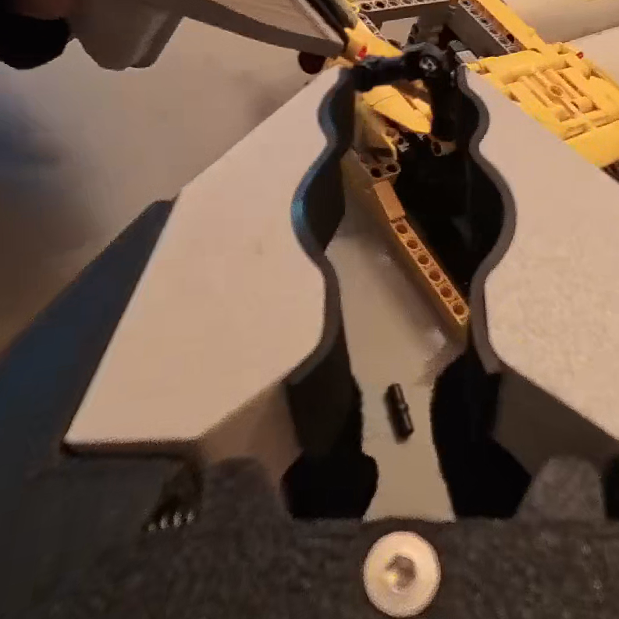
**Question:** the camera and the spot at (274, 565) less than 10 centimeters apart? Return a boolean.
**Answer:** True

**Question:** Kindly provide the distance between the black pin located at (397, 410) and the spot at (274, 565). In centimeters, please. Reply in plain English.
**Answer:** The actual distance between the black pin located at (397, 410) and the spot at (274, 565) is close to 16.5 centimeters.

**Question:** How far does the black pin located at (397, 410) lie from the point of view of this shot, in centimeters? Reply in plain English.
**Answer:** The distance from the camera to the black pin located at (397, 410) is 22.0 centimeters.

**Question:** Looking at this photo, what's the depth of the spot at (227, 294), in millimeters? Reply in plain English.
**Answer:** From the lens, the spot at (227, 294) is about 84 millimeters away.

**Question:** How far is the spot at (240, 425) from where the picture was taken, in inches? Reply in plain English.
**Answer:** Along the camera's viewing axis, the spot at (240, 425) is 2.8 inches out.

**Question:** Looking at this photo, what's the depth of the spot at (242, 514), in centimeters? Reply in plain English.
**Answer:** The distance from the camera to the spot at (242, 514) is 6.5 centimeters.

